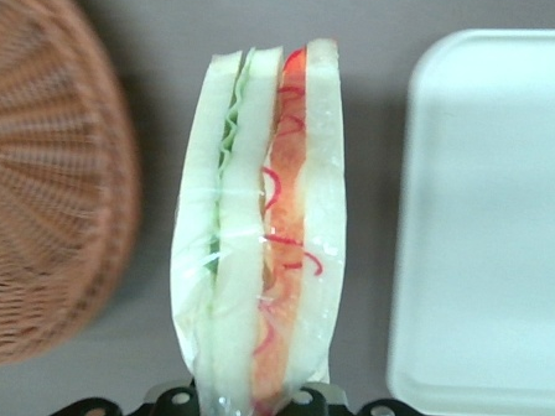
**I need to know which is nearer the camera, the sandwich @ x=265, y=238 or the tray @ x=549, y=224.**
The sandwich, I think.

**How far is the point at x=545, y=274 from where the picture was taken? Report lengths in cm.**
Roughly 30.9 centimeters from the viewpoint.

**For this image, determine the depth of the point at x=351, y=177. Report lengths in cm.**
30.3 centimeters, roughly.

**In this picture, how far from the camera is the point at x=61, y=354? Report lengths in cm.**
About 38.1 centimeters.

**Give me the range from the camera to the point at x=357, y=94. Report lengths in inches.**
Estimated at 11.2 inches.

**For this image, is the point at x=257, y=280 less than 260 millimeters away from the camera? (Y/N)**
Y

